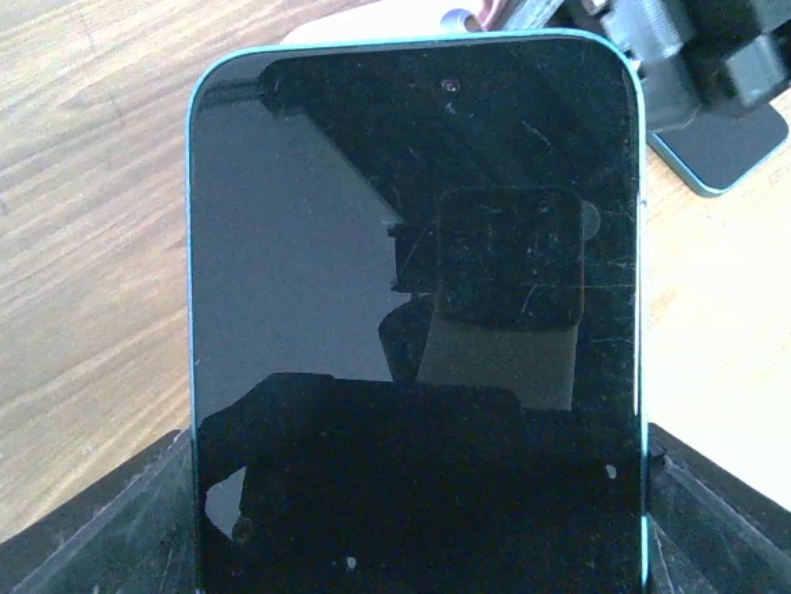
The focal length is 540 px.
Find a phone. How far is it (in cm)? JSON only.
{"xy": [416, 217], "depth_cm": 8.0}
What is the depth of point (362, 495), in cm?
7.9
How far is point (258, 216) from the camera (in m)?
0.083
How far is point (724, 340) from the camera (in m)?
0.253
